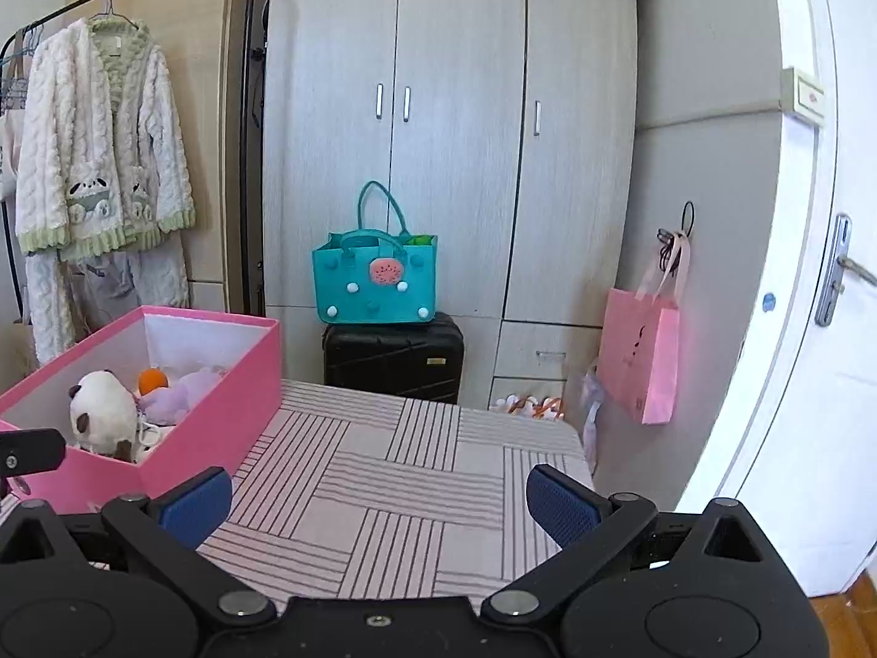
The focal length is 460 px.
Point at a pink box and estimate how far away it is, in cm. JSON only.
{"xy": [177, 341], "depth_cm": 55.2}
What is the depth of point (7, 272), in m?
1.212
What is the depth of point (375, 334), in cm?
113.1
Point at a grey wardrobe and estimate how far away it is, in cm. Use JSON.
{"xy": [400, 79], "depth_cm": 103.1}
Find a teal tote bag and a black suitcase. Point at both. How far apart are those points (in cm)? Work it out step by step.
Teal tote bag: pixel (369, 274), depth ≈ 108.4 cm
Black suitcase: pixel (413, 360), depth ≈ 112.8 cm
Gap in the image plane ≈ 23.2 cm
Depth gap = 112.8 − 108.4 = 4.4 cm
Total distance = √(gap in the image plane² + depth gap²) = √(23.2² + 4.4²) = 23.6 cm
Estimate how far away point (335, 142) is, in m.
1.116
